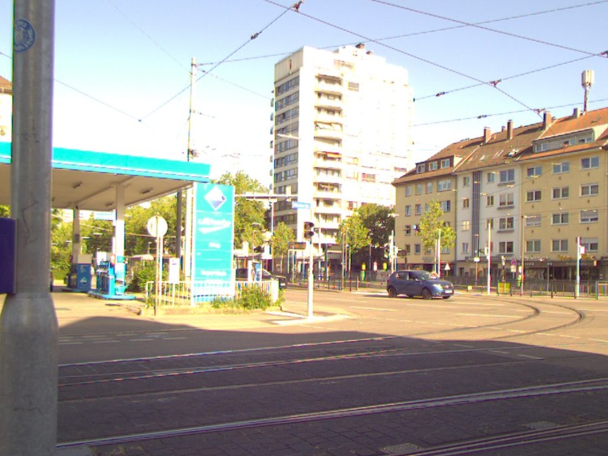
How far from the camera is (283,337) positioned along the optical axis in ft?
39.1

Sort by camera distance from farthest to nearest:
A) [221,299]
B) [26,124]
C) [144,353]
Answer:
1. [221,299]
2. [144,353]
3. [26,124]

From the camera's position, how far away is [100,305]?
62.3ft

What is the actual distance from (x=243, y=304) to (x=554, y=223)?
57.7 m

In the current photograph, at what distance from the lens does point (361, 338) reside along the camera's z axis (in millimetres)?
11676

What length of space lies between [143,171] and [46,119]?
22224mm

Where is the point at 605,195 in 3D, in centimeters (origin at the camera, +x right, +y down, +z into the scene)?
(3074, -313, 6384)

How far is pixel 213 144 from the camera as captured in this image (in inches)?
1205

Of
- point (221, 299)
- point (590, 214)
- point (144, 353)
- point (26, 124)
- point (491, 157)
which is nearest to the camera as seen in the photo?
point (26, 124)

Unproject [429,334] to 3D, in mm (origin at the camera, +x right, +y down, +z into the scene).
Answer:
(2557, 2112, 12576)

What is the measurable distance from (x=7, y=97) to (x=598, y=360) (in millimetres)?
9554

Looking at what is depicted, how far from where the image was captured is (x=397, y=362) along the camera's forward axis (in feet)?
28.5

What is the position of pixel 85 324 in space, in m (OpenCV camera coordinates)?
(-5.24, 2.22, 14.67)

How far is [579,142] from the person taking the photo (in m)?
66.3

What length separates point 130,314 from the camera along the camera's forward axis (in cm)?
1629

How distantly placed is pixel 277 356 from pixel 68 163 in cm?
1523

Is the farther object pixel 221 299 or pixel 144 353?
pixel 221 299

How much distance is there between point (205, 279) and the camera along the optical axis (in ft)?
64.3

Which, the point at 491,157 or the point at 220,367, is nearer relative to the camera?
the point at 220,367

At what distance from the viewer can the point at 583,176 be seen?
66.2 m

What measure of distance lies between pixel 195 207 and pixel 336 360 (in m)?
11.8

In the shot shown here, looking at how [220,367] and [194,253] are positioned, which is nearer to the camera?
[220,367]

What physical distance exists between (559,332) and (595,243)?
2240 inches
